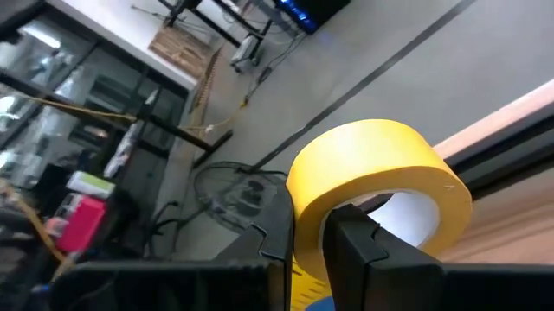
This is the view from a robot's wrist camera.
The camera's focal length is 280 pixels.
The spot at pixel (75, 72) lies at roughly three hundred eighty-six centimetres from the camera.
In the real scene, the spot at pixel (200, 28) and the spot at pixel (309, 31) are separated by three hundred thirty-six centimetres, point to point.
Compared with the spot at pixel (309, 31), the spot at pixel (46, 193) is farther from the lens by fifty-four centimetres.
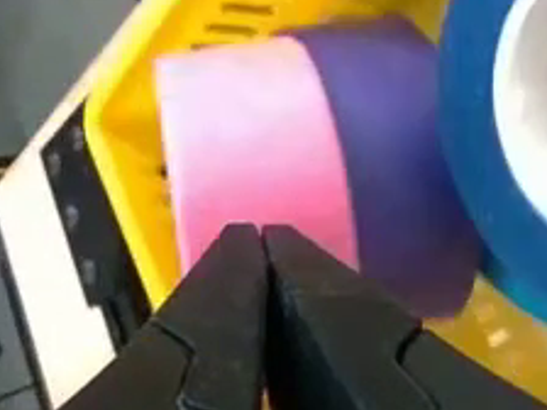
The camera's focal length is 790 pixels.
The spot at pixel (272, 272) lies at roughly nine centimetres from the camera.
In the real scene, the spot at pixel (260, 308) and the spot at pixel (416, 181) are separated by four centimetres, point to point.
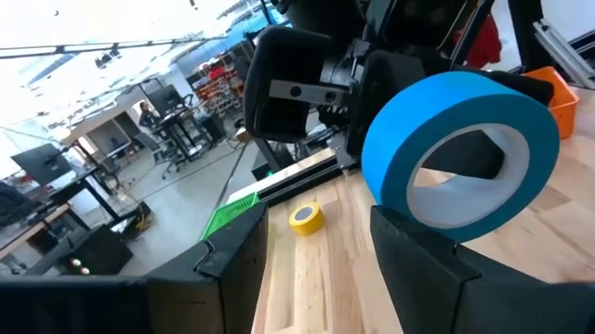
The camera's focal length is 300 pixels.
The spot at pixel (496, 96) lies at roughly nine centimetres from the camera.
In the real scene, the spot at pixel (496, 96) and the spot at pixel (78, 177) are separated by four hundred twenty-six centimetres, point to point.
